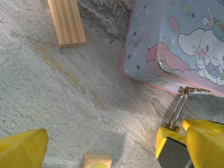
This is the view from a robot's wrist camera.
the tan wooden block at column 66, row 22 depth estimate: 14.7 cm
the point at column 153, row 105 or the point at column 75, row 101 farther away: the point at column 153, row 105
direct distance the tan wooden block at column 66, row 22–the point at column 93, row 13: 4.6 cm
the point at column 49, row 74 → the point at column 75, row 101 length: 4.2 cm
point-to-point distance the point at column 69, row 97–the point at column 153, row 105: 12.5 cm
